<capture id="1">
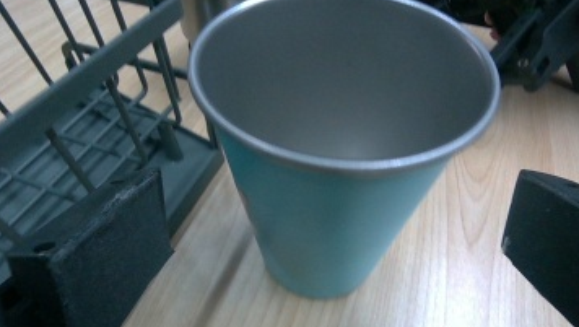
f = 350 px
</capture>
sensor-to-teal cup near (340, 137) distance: 16.4 centimetres
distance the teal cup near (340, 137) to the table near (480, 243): 9.8 centimetres
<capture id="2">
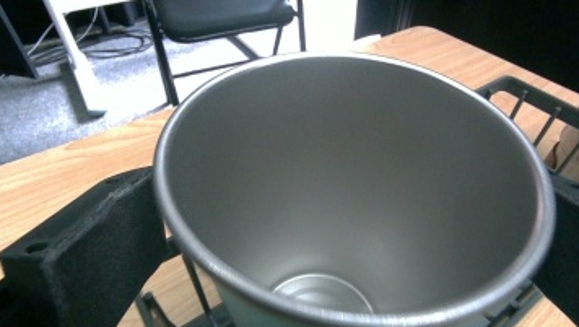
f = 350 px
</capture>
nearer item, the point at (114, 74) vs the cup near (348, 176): the cup near (348, 176)
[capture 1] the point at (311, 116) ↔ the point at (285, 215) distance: 6.9 centimetres
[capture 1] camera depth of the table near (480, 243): 18.3 centimetres
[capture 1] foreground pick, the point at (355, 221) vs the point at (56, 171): the point at (355, 221)
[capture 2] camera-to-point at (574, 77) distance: 104.8 centimetres
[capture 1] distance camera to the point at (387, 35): 12.8 centimetres
